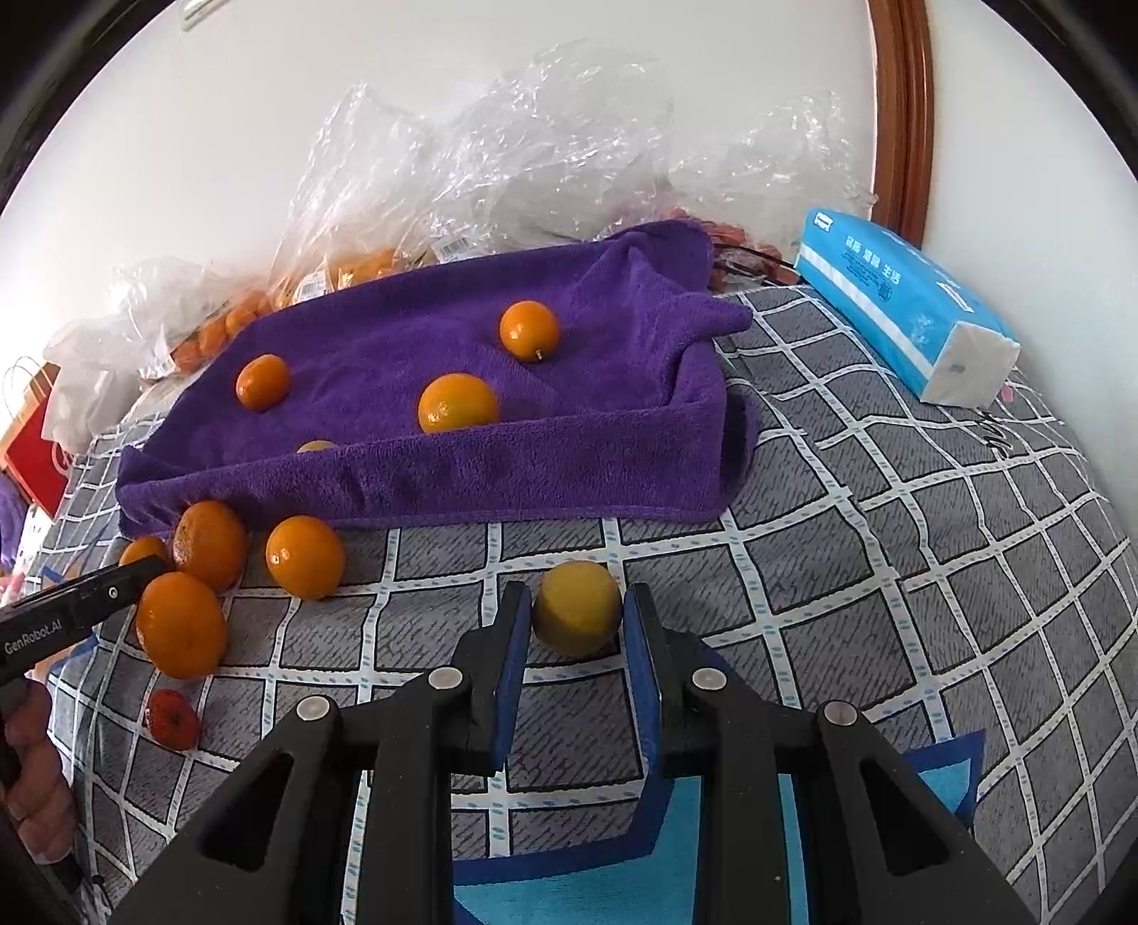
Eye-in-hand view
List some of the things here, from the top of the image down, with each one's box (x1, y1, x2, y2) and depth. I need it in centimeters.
- clear plastic bag: [430, 41, 673, 260], 24.2 cm
- clear plastic bag: [270, 85, 436, 308], 31.8 cm
- clear plastic bag: [670, 93, 876, 259], 27.3 cm
- blue tissue pack: [796, 209, 1020, 408], 16.8 cm
- purple towel: [117, 221, 755, 536], 22.4 cm
- orange fruit: [329, 248, 398, 291], 32.2 cm
- orange fruit: [499, 300, 560, 362], 21.3 cm
- orange fruit: [235, 354, 291, 412], 22.2 cm
- orange fruit: [418, 373, 499, 433], 16.7 cm
- orange fruit: [265, 515, 345, 601], 13.1 cm

